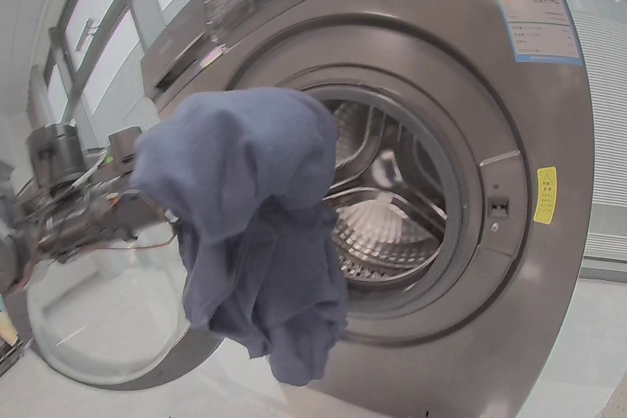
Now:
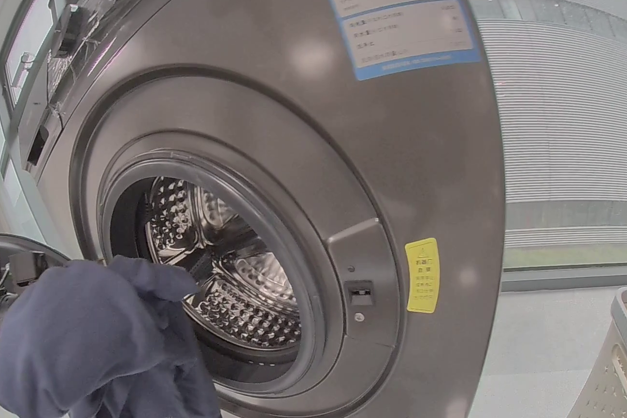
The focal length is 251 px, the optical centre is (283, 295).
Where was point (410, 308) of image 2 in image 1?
[535, 218]
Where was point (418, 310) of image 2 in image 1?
[540, 221]
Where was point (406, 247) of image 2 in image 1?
[537, 171]
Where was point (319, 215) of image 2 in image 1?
[476, 144]
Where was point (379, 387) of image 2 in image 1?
[497, 297]
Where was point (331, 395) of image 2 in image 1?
[448, 309]
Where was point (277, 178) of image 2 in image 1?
[448, 112]
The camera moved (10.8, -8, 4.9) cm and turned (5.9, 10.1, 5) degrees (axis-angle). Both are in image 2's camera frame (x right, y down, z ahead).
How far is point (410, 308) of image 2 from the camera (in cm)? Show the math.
In image 1: (535, 218)
Lens distortion: too large to triangulate
Depth by eye ≈ 16.6 cm
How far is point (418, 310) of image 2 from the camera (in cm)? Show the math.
In image 1: (540, 221)
Lens distortion: too large to triangulate
Depth by eye ≈ 16.4 cm
